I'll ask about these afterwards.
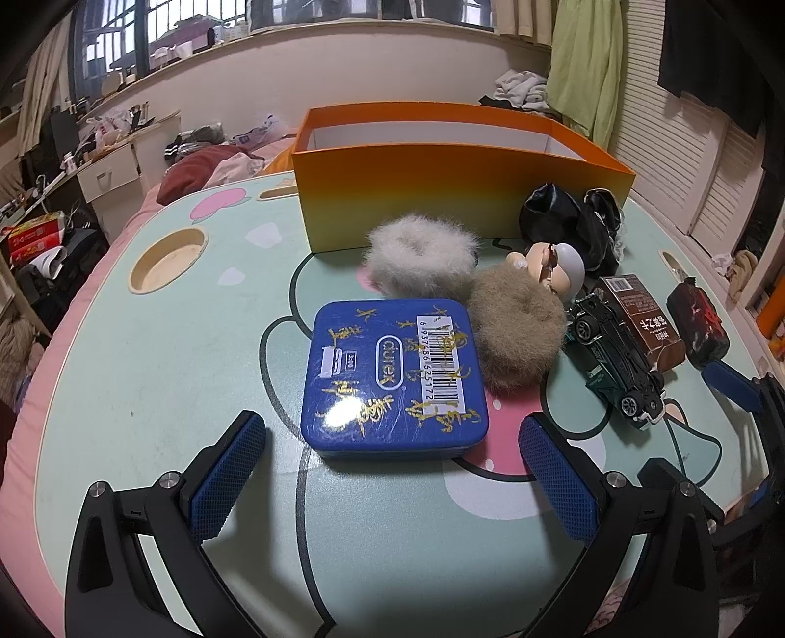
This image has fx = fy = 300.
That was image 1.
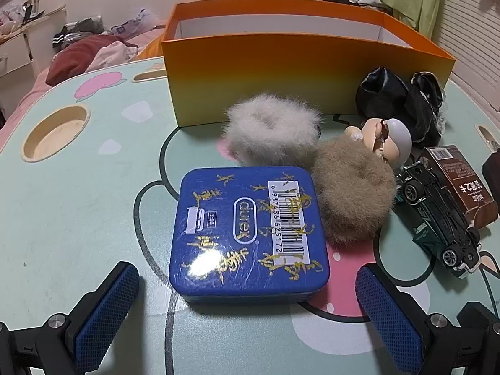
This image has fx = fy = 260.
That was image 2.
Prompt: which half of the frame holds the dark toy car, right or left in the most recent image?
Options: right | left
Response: right

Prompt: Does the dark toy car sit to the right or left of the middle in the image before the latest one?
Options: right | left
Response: right

